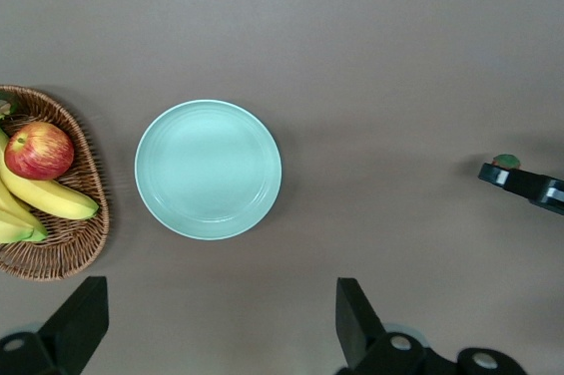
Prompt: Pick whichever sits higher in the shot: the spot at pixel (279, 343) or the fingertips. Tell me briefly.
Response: The fingertips are higher in the shot.

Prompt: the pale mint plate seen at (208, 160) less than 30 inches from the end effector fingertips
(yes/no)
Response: yes

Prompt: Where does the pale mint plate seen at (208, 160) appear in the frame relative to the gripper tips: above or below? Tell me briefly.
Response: The pale mint plate seen at (208, 160) appears above the gripper tips in the frame.

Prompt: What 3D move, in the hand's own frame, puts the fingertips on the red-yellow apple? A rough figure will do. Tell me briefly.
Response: 9 inches left, 1 inch up and 12 inches forward, gripper frame.

